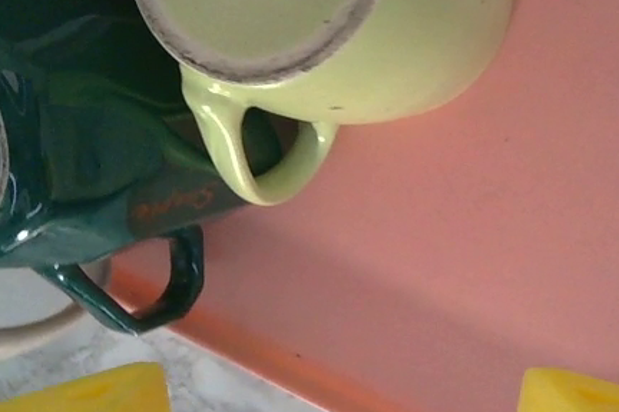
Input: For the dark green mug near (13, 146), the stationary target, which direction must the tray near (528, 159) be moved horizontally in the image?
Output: left
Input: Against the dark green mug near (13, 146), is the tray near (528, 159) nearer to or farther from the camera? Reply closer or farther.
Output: farther
